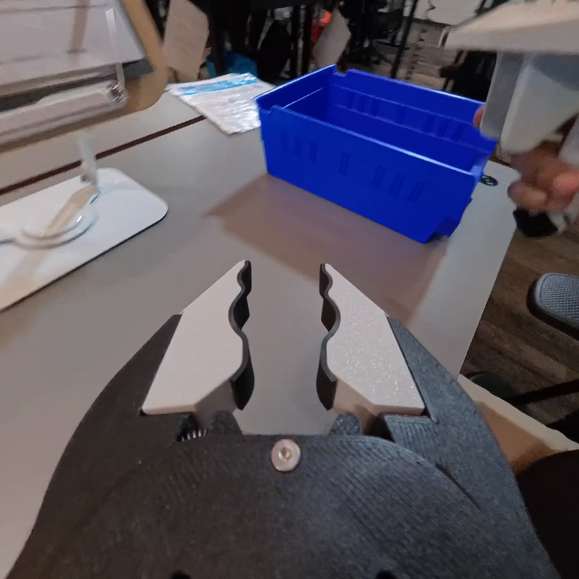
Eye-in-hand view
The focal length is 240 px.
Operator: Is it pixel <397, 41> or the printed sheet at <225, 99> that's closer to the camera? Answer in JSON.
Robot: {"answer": "printed sheet at <225, 99>"}
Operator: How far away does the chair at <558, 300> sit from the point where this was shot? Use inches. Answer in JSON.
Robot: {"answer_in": 9.8}
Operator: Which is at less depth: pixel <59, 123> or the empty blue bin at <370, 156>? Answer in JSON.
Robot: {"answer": "pixel <59, 123>"}
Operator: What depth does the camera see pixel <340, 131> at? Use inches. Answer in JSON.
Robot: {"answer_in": 10.8}
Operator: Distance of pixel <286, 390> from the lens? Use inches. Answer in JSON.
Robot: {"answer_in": 8.3}
